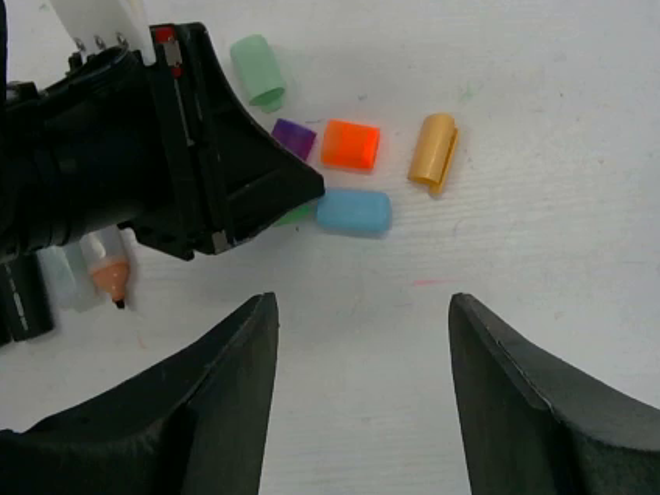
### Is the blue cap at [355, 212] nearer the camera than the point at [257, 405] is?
no

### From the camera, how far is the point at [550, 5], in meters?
It's about 0.351 meters away.

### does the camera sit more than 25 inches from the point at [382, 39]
no

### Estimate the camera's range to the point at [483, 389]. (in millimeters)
109 millimeters from the camera.

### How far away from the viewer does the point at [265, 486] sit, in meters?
About 0.354 meters from the camera.

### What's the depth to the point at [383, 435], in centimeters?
Looks like 34.5 centimeters.

